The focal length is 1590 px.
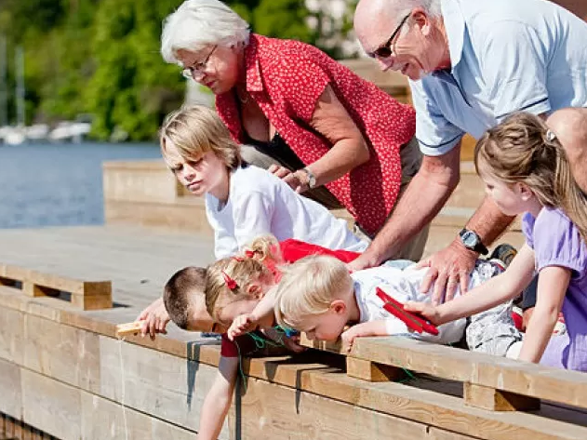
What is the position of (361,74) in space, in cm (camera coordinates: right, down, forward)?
(54, -116, 1281)

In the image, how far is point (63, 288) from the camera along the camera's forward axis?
25.5ft

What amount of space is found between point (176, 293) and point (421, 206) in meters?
0.92

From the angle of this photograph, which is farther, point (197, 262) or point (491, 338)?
point (197, 262)

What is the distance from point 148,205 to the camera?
42.0 ft

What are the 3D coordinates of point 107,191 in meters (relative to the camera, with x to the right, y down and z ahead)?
(-1.59, -0.25, 13.63)

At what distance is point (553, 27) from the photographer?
4937 millimetres

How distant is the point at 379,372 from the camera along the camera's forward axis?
202 inches

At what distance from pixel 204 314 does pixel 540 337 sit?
140 centimetres

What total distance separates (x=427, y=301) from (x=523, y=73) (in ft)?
2.64

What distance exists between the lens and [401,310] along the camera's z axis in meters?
4.97

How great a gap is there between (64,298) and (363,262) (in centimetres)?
327

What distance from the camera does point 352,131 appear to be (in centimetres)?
620

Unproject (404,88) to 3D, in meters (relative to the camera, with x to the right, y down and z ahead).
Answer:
(0.82, -0.97, 11.77)

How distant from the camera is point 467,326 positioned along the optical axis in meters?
5.29

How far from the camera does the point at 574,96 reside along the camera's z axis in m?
5.07

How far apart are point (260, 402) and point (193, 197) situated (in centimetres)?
631

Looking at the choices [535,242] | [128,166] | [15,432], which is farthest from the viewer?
[128,166]

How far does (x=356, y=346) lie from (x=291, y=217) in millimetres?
866

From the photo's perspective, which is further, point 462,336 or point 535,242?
point 462,336

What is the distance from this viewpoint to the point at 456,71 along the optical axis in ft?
16.4

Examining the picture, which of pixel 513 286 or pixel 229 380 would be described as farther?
pixel 229 380

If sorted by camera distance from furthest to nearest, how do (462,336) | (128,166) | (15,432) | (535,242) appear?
(128,166), (15,432), (462,336), (535,242)
